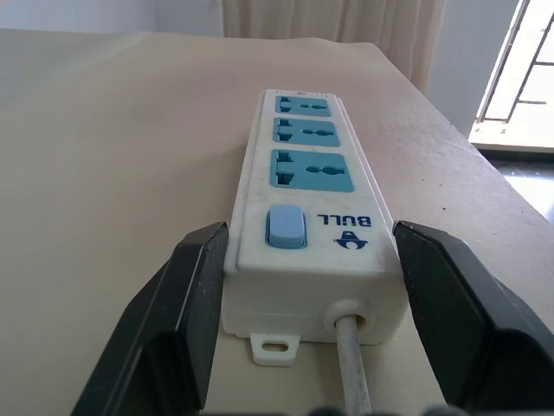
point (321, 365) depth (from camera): 10.4 centimeters
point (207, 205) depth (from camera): 16.8 centimeters
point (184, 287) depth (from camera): 6.7 centimeters
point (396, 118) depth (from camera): 28.1 centimeters
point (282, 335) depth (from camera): 10.6 centimeters
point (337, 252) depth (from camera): 10.0 centimeters
